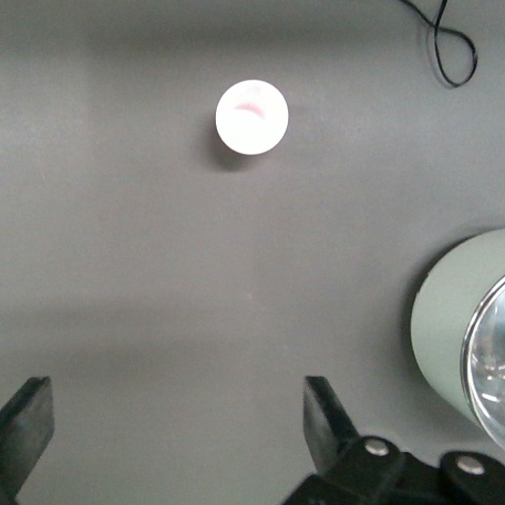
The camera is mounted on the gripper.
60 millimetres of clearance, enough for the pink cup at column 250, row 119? no
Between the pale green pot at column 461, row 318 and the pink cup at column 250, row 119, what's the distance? ~32 centimetres
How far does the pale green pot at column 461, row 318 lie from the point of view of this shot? About 44 centimetres from the camera.
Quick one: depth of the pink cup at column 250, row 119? The camera is 53 centimetres from the pink cup at column 250, row 119.
